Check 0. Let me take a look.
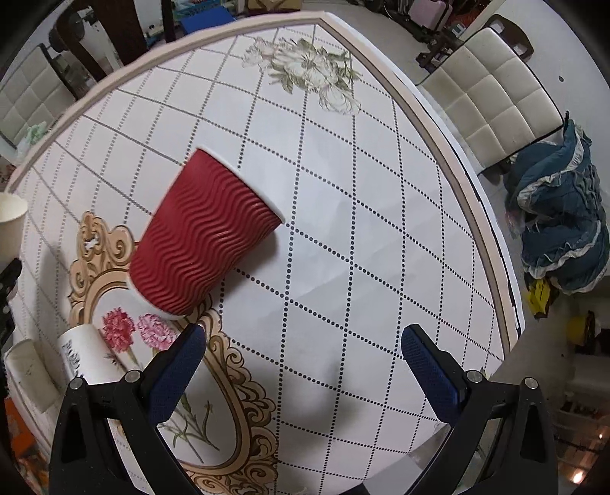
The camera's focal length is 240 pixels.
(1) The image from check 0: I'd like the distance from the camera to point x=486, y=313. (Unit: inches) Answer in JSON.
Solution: {"answer_in": 9.5}
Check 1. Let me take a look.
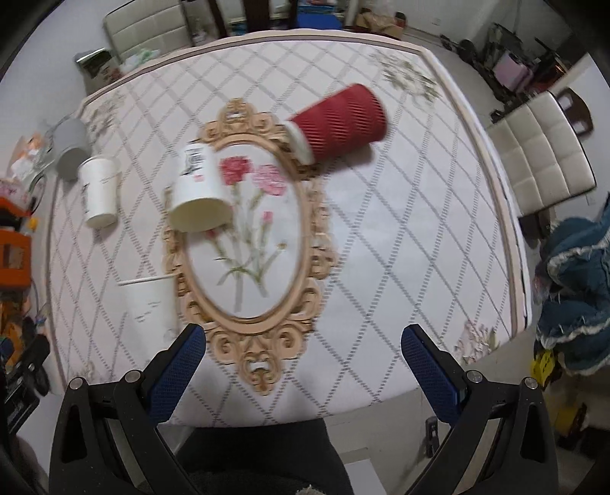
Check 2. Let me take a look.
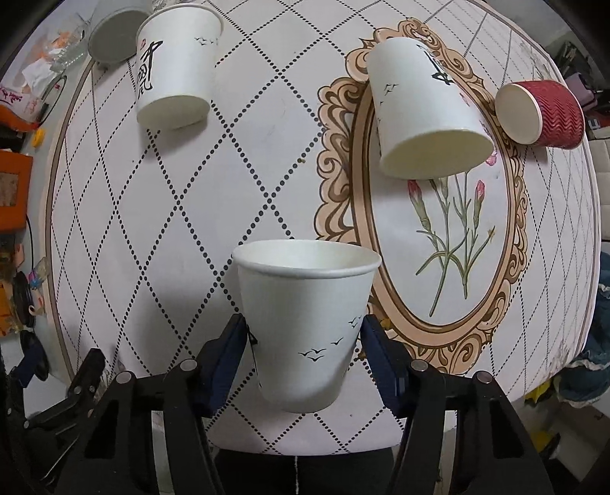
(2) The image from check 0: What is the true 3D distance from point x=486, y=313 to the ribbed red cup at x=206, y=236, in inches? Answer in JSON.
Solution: {"answer_in": 13.3}
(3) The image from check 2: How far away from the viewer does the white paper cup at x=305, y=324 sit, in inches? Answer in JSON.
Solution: {"answer_in": 3.5}
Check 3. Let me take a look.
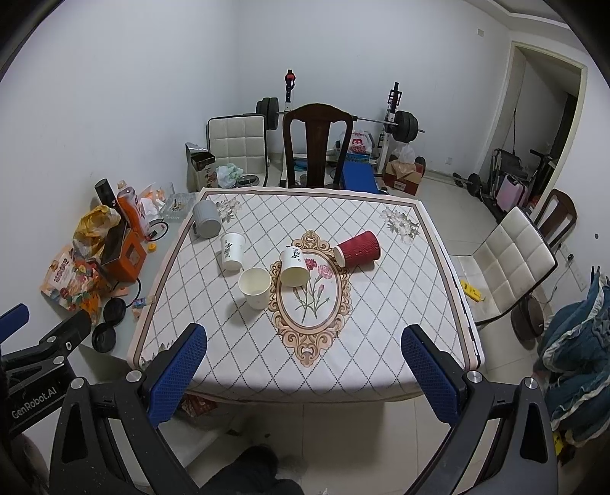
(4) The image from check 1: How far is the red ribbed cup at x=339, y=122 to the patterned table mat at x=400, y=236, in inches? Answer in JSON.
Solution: {"answer_in": 6.3}
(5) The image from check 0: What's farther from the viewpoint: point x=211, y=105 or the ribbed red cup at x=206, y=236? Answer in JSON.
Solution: {"answer": "point x=211, y=105"}
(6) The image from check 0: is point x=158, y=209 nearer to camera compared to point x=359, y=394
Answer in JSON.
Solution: {"answer": true}
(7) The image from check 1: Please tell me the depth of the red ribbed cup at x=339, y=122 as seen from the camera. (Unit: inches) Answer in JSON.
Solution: {"answer_in": 8.8}
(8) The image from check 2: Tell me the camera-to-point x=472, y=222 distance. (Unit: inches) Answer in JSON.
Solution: {"answer_in": 6.0}
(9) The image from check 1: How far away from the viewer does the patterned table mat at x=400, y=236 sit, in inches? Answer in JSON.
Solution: {"answer_in": 11.1}
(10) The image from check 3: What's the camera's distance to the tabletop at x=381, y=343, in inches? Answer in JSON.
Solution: {"answer_in": 19.9}
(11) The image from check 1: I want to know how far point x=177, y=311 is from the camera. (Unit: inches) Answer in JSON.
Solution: {"answer_in": 9.9}
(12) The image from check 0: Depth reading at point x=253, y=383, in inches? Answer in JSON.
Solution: {"answer_in": 7.6}
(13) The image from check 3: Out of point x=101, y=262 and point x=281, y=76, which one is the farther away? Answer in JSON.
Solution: {"answer": "point x=281, y=76"}
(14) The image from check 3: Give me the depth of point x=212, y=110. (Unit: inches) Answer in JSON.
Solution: {"answer_in": 54.1}
